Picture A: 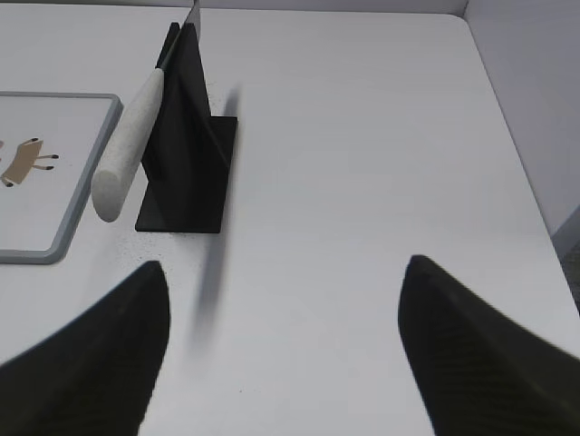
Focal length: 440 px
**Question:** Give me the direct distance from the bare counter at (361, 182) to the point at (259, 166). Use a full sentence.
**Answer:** The direct distance between the bare counter at (361, 182) and the point at (259, 166) works out to 10.5 cm.

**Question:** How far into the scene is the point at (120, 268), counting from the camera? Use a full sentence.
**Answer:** From the lens, the point at (120, 268) is about 37.8 cm away.

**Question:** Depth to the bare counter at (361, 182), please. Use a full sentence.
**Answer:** The bare counter at (361, 182) is at a depth of 43.7 cm.

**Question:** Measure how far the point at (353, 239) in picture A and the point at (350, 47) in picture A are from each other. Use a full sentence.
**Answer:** The segment joining the point at (353, 239) in picture A and the point at (350, 47) in picture A has a length of 29.1 cm.

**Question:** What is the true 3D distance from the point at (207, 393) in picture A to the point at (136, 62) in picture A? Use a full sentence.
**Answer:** The point at (136, 62) in picture A lies at a distance from the point at (207, 393) in picture A of about 40.5 cm.

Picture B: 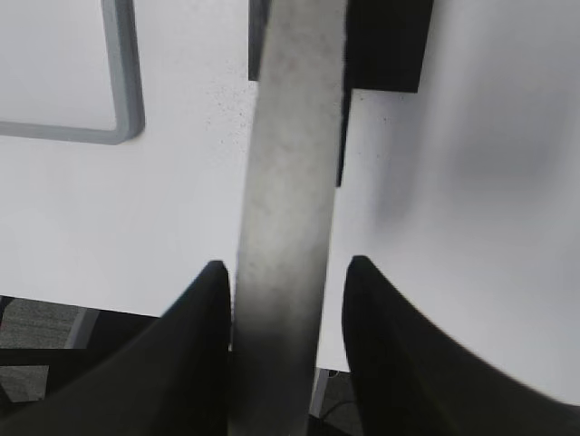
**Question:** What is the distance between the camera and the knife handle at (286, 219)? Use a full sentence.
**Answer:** The scene depth at the knife handle at (286, 219) is 8.6 cm.

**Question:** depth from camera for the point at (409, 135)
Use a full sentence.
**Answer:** The picture puts the point at (409, 135) at a depth of 21.1 cm.

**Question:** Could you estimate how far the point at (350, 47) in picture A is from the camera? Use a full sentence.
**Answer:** In camera coordinates, the point at (350, 47) in picture A has a depth of 57.3 cm.

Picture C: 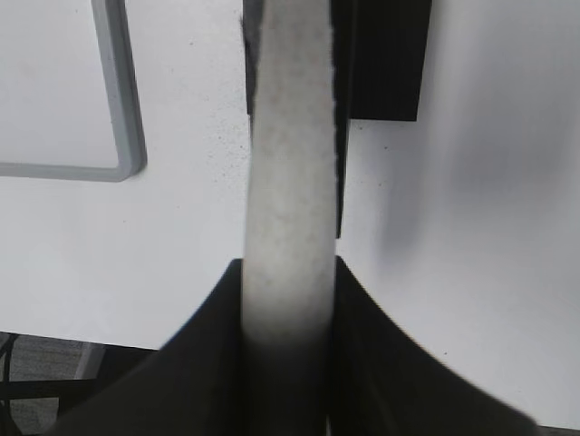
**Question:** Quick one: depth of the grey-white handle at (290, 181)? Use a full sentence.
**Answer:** The grey-white handle at (290, 181) is at a depth of 8.8 cm.

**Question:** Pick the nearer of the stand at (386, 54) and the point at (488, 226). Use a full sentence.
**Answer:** Checking the stand at (386, 54) against the point at (488, 226), the one with less depth is the stand at (386, 54).

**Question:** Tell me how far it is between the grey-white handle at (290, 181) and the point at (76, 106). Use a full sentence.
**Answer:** As the crow flies, the grey-white handle at (290, 181) to the point at (76, 106) is 16.7 cm.

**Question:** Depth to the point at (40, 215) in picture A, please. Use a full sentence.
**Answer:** The camera is separated from the point at (40, 215) in picture A by 40.5 cm.

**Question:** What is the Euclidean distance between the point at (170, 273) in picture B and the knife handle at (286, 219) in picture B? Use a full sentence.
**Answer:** Taking depth into account, the point at (170, 273) in picture B and the knife handle at (286, 219) in picture B are 20.2 cm apart.

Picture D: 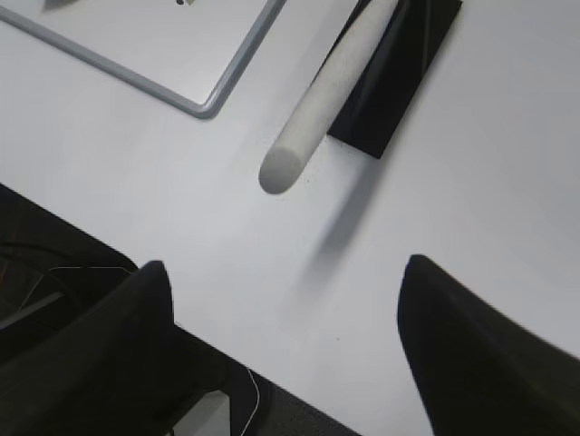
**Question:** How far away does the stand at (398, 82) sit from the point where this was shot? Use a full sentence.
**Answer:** In camera coordinates, the stand at (398, 82) has a depth of 34.4 cm.

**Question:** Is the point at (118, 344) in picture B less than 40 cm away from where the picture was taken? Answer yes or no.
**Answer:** no

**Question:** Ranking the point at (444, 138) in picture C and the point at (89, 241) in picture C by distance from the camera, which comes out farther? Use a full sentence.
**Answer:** Between the point at (444, 138) in picture C and the point at (89, 241) in picture C, the object deeper in the scene is the point at (89, 241) in picture C.

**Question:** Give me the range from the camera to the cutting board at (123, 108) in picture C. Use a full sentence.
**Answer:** Relative to the camera, the cutting board at (123, 108) in picture C sits at a depth of 21.1 cm.

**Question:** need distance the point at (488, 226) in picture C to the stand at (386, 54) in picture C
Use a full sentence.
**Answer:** The distance of the point at (488, 226) in picture C from the stand at (386, 54) in picture C is about 9.8 cm.

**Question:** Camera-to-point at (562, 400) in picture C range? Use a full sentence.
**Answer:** Measured from the camera, the point at (562, 400) in picture C is 25.9 cm away.

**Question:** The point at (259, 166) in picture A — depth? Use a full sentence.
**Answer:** Along the camera's viewing axis, the point at (259, 166) in picture A is 44.9 cm out.

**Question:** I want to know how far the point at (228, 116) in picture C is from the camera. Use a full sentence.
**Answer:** From where the picture was taken, the point at (228, 116) in picture C is about 21.1 cm away.

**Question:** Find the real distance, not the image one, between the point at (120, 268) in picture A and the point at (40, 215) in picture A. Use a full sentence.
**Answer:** The real-world distance between the point at (120, 268) in picture A and the point at (40, 215) in picture A is approximately 9.7 cm.

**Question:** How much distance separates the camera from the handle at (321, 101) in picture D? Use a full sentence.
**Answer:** From where the picture was taken, the handle at (321, 101) in picture D is about 20.1 cm away.

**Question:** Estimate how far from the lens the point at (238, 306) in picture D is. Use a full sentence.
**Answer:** The estimated depth of the point at (238, 306) in picture D from the camera is 32.1 cm.

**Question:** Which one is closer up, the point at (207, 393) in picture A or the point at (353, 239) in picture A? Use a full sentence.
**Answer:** Of the two, the point at (207, 393) in picture A and the point at (353, 239) in picture A, the one nearest the camera is the point at (207, 393) in picture A.

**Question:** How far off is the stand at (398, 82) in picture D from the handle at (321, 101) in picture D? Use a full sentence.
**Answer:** The segment joining the handle at (321, 101) in picture D and the stand at (398, 82) in picture D has a length of 16.6 cm.

